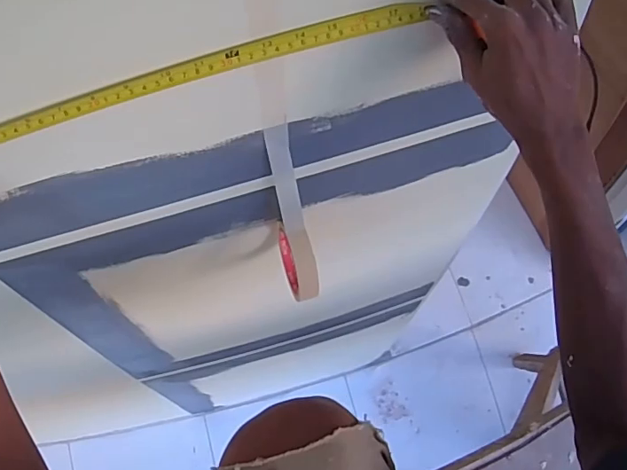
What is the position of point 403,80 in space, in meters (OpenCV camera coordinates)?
(0.087, -0.135, 0.477)

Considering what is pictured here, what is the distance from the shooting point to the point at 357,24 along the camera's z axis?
1.255 feet

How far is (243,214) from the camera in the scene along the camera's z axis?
1.939ft

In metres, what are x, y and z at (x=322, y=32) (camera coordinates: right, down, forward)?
(0.012, -0.144, 0.379)

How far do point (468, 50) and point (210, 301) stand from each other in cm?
55.8

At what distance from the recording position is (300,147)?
1.660ft

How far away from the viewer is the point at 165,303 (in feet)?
2.503

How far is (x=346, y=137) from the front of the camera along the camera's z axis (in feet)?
1.712

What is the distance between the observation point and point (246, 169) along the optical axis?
0.502m

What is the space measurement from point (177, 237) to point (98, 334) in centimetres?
30.5

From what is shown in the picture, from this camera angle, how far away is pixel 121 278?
640 mm

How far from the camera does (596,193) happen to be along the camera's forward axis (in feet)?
1.141

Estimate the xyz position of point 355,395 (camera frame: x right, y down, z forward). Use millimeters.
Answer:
(158, 517, 1734)

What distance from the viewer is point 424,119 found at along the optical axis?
1.822 feet
